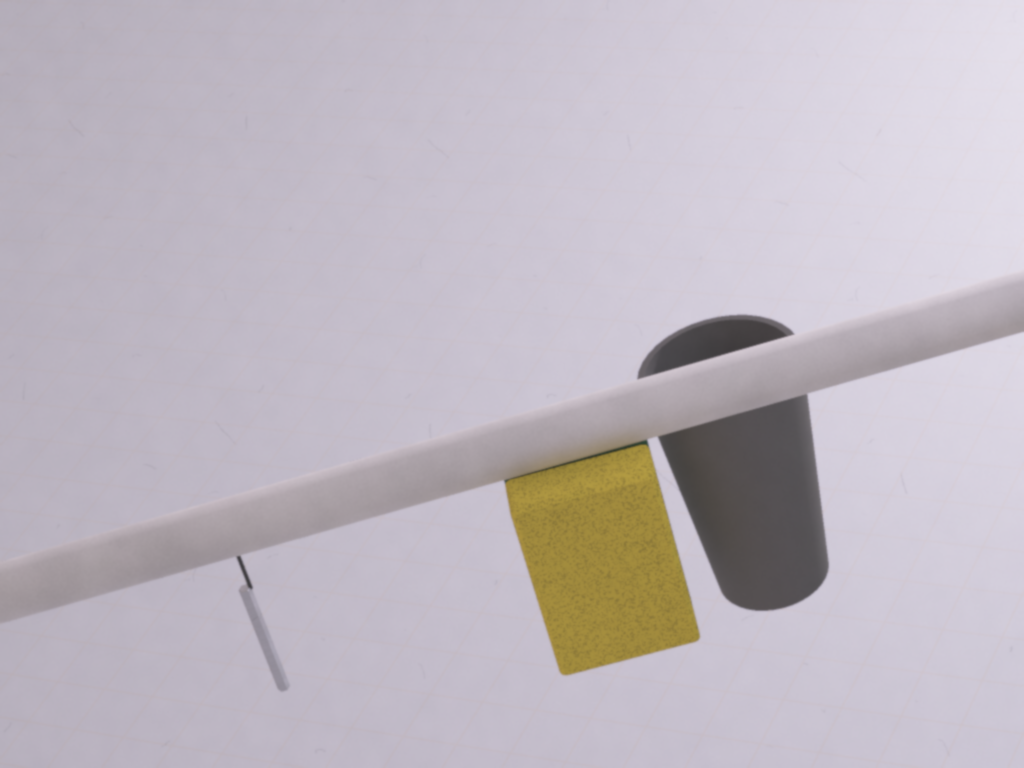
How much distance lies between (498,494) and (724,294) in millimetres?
209

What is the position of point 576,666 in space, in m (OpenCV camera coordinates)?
(0.025, 0.111, 1.246)

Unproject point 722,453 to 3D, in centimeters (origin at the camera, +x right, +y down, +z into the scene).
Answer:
(8.1, 2.7, 122.3)

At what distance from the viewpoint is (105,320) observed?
6.871 feet

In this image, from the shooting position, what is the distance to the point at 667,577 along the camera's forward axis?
122.5 cm

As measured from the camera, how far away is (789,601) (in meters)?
1.279

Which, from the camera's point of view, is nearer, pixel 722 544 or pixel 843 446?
pixel 722 544

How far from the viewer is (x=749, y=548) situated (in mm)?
1258

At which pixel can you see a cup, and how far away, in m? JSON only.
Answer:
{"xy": [748, 476], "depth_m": 1.232}

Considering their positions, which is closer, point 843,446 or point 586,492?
point 586,492

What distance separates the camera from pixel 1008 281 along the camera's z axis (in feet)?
3.936

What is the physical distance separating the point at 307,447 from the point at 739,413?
0.748 metres

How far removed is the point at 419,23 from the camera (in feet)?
7.557

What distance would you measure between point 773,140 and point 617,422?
0.893 meters

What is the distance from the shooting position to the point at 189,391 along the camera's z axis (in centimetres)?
200.5

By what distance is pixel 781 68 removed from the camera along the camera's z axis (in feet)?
7.002

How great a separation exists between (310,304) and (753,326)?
2.706 ft

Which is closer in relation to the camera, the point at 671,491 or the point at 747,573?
the point at 747,573
